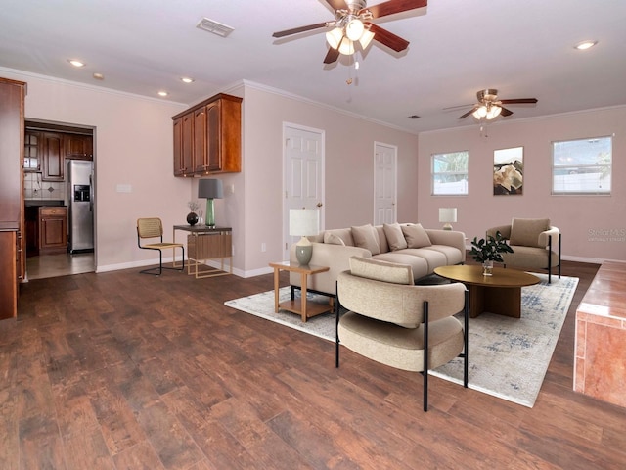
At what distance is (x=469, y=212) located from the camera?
7.80 metres

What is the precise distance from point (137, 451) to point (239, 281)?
3.38 m

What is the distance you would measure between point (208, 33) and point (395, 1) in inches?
81.7

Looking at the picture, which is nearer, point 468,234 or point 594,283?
point 594,283

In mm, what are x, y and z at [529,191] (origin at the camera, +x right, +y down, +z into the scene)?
(4287, -861, 7000)

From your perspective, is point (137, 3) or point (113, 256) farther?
point (113, 256)

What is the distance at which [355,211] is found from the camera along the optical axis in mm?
6961

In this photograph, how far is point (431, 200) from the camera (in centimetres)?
849

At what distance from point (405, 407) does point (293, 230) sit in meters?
1.83

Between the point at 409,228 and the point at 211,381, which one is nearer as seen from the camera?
the point at 211,381

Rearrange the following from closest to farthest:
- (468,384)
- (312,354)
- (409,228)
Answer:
(468,384), (312,354), (409,228)

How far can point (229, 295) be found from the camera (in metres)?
4.20

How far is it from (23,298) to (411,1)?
483 cm

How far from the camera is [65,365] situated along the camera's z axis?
2.39 m

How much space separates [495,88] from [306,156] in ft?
9.86

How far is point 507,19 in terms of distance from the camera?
3.24 meters

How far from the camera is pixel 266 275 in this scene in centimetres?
531

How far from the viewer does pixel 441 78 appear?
15.8 ft

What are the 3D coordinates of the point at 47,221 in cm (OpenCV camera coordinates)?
(-545, -27, 726)

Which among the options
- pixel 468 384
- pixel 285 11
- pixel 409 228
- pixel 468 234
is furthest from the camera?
pixel 468 234

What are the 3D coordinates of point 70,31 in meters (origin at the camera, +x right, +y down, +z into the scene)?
(-2.42, -2.03, 3.53)

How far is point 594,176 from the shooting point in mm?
6359

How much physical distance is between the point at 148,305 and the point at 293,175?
301 cm
